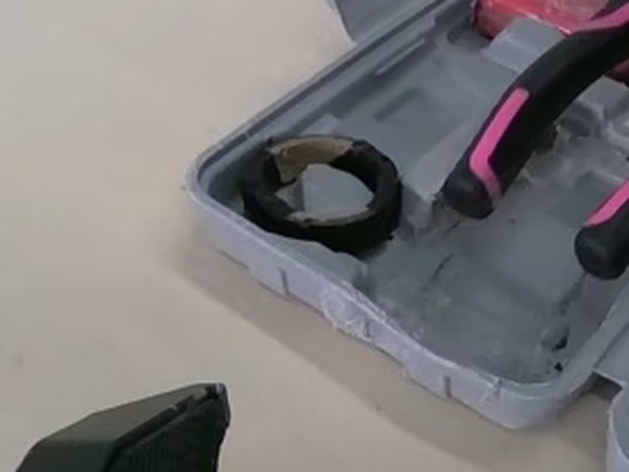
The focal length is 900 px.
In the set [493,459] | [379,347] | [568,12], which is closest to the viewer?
[493,459]

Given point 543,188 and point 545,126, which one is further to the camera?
point 543,188

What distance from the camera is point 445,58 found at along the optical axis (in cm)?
30.1

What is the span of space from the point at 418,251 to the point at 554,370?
0.05 metres

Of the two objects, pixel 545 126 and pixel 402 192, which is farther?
pixel 402 192

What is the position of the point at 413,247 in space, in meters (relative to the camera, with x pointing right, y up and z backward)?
(0.027, -0.003, -0.242)

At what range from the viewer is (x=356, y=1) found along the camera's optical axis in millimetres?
289

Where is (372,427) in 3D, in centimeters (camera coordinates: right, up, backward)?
(1.4, -4.6, -21.3)

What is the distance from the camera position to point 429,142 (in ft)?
0.89

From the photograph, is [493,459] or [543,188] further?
[543,188]

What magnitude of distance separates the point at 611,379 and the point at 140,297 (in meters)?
0.13

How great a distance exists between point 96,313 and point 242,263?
0.04 meters

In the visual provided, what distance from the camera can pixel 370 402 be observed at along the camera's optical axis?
0.718 feet

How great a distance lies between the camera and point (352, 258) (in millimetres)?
232

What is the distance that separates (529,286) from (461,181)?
3.9 centimetres

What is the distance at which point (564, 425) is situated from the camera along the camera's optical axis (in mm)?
207

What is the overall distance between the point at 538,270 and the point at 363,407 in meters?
0.06

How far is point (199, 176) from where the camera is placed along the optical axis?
0.808 feet

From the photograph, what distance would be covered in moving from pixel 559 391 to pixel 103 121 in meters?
0.18

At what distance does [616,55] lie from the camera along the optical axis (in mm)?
226

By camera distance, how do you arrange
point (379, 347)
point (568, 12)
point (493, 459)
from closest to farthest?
1. point (493, 459)
2. point (379, 347)
3. point (568, 12)

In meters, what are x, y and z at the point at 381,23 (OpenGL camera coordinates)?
(0.022, 0.067, -0.293)

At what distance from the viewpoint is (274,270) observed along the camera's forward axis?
23.3 cm
